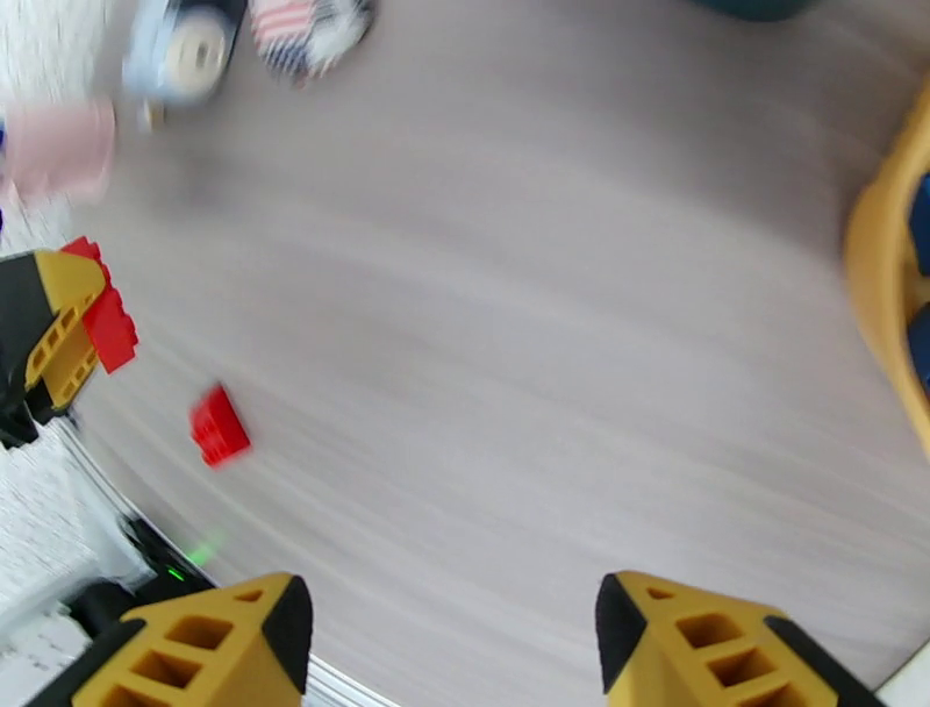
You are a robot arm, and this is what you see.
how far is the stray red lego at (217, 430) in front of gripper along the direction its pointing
Roughly 6.8 in
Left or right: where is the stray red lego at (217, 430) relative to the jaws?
Left
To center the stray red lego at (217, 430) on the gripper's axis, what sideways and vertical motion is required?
Left by 6.3 in and down by 3.4 in
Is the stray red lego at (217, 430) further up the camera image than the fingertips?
Yes
